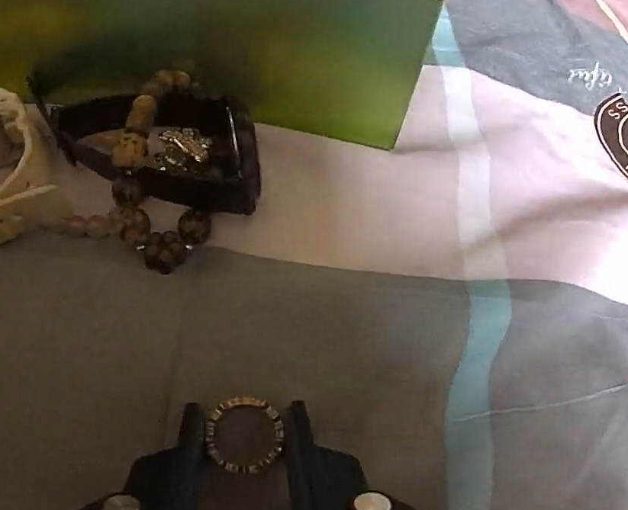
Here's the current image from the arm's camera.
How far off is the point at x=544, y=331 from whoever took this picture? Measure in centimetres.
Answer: 15.1 cm
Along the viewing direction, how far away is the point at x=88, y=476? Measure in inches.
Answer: 4.2 in
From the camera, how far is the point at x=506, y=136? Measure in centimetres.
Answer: 20.4 cm
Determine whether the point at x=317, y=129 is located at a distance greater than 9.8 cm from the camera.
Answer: Yes
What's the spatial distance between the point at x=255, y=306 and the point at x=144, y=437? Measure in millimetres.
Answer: 51 mm
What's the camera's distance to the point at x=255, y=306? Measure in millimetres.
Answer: 142 mm
